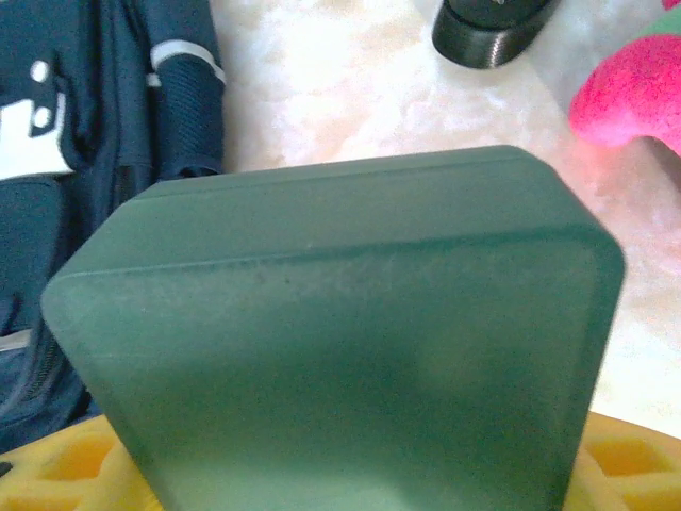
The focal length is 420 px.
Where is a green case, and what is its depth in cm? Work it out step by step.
Pixel: (372, 334)
Edge pixels: (52, 328), (609, 328)
Apparent size = 609 - 52 = 557 px
Physical size ≈ 6.8 cm
Depth = focal length * physical size / apparent size = 420 * 6.8 / 557 = 5.1 cm
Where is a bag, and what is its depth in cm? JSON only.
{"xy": [112, 84], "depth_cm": 27.4}
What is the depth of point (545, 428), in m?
0.055
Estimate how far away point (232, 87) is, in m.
0.316
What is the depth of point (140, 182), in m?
0.260
